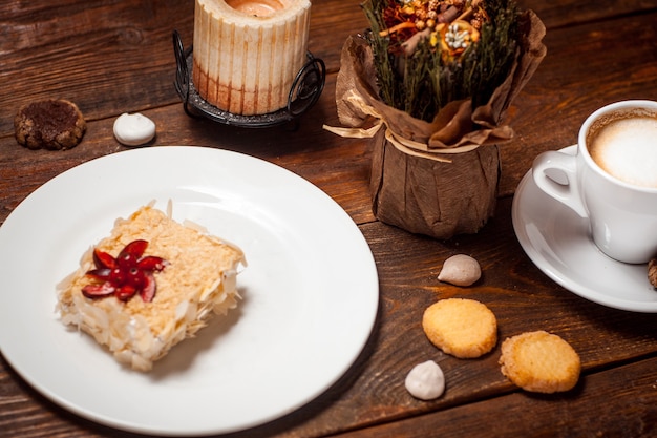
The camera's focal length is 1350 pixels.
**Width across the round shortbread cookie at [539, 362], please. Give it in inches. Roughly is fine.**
Something like 2 in.

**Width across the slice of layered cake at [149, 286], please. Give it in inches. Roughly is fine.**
Something like 3 in.

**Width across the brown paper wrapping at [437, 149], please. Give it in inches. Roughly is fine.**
Something like 6 in.

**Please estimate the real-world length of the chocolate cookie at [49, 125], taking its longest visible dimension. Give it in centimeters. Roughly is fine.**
I make the chocolate cookie at [49, 125] about 5 cm.

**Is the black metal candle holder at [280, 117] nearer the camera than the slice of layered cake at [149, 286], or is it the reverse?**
The slice of layered cake is the nearer one.

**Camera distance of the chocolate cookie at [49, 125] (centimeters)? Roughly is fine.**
Roughly 101 cm.

